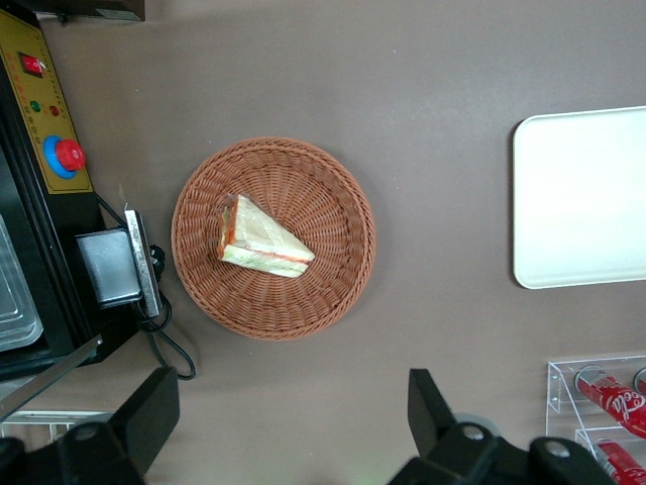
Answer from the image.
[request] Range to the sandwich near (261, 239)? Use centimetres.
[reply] 50.8 centimetres.
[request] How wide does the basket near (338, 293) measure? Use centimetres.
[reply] 29.1 centimetres.
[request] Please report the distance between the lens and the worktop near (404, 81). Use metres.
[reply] 0.570 metres.
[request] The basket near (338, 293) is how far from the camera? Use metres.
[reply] 0.588 metres.
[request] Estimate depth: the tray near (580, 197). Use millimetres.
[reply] 596 millimetres.
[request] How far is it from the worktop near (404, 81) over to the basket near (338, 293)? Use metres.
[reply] 0.326 metres.
